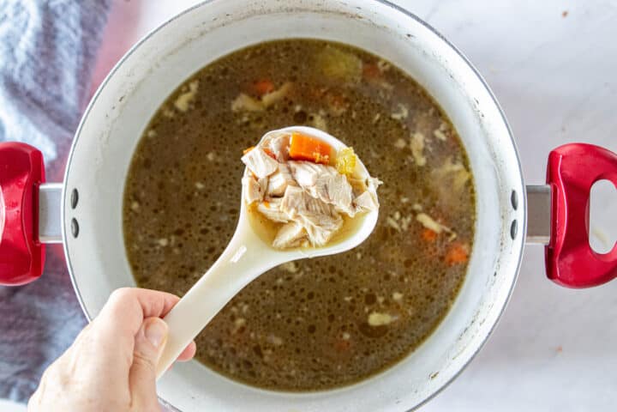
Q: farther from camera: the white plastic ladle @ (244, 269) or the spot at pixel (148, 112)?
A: the spot at pixel (148, 112)
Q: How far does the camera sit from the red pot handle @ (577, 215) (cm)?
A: 57.4 cm
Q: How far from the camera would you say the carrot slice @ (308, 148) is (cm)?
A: 57.9 cm
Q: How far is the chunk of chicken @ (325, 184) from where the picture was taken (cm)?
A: 54.9 cm
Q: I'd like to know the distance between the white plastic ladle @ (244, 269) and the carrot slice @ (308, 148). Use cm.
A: 8.2 cm
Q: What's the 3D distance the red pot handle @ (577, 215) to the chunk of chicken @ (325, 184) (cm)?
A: 15.5 cm
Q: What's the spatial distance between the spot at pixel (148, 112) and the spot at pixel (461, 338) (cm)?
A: 26.8 cm
